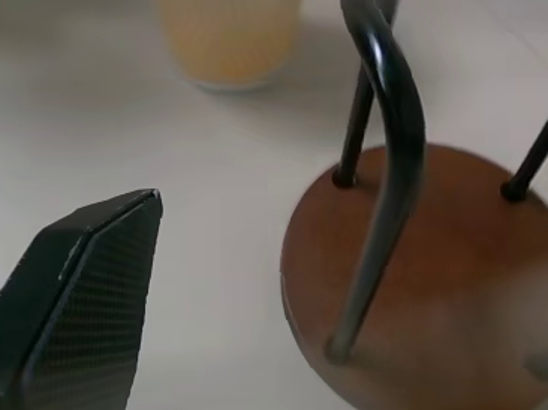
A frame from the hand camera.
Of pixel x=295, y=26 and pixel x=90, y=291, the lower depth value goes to pixel x=90, y=291.
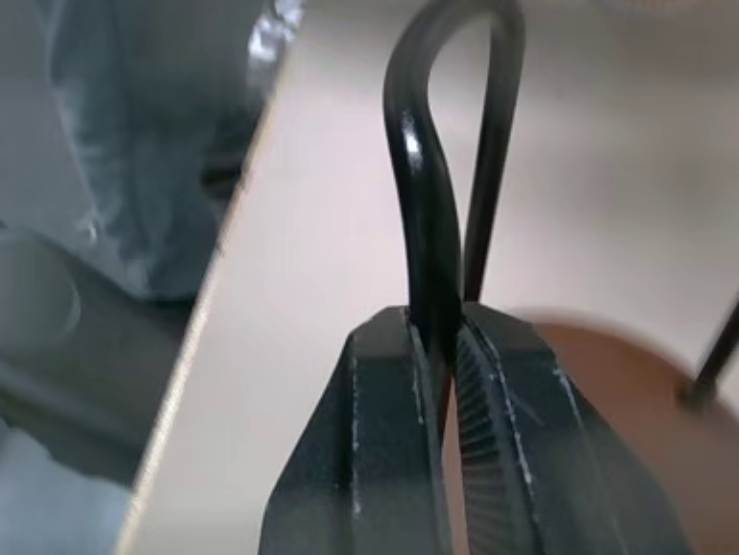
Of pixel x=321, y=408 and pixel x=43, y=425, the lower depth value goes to pixel x=321, y=408.
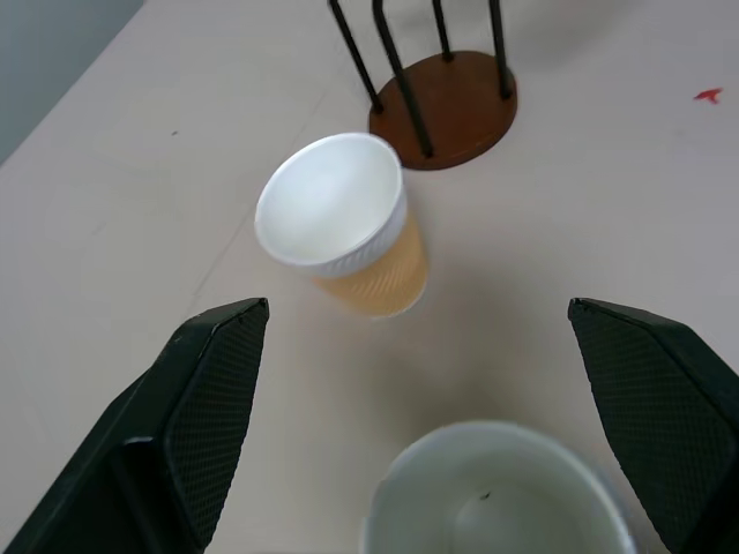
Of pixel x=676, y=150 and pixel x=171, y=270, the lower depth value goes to pixel x=676, y=150.
